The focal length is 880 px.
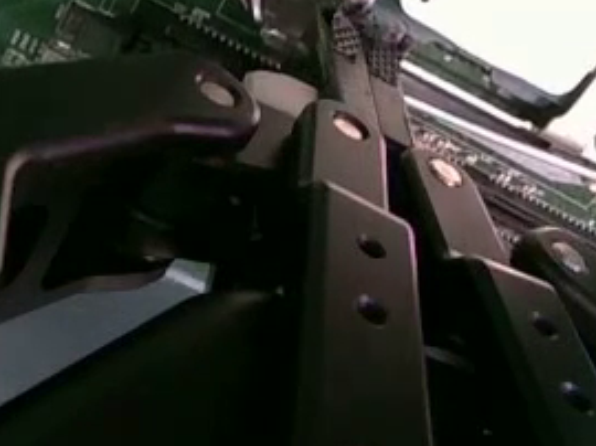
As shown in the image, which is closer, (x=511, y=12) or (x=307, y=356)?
(x=307, y=356)

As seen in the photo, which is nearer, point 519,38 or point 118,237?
point 118,237

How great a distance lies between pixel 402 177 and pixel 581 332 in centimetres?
3.2

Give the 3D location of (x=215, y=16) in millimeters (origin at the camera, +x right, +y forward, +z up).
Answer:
(-15, 159, 38)

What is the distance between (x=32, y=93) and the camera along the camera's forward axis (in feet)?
0.31

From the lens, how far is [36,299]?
0.10 m

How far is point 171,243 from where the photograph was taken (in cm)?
11.2

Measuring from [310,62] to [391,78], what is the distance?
0.02 m

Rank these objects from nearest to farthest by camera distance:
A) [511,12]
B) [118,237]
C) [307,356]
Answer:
[307,356] < [118,237] < [511,12]

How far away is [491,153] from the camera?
6.84 inches

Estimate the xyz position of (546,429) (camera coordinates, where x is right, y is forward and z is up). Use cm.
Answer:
(2.2, 8.2, -1.8)

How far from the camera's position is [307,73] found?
0.16 m

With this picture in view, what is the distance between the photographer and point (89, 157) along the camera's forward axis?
93 mm

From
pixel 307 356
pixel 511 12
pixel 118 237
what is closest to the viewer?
pixel 307 356

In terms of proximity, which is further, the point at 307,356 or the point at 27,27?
the point at 27,27

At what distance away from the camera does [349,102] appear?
0.429 ft

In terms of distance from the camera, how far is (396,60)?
15.1 centimetres

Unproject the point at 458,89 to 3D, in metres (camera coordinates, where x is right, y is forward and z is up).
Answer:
(0.030, 0.161, 0.025)

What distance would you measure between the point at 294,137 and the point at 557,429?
0.178ft

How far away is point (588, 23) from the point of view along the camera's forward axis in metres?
0.15

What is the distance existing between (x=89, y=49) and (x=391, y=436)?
0.367 ft

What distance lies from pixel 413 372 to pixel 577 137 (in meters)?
0.10
